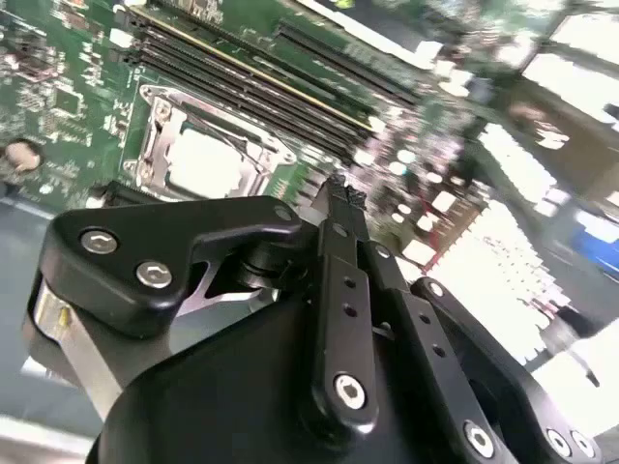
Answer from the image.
farther one between point (221, 283) and point (24, 158):
point (24, 158)
depth offset point (404, 246) relative to point (427, 298) (metres):
0.112
point (300, 424) observed depth (metres):
0.061
depth to point (174, 312) (metres):
0.073
camera range to point (389, 73) (metres):
0.169
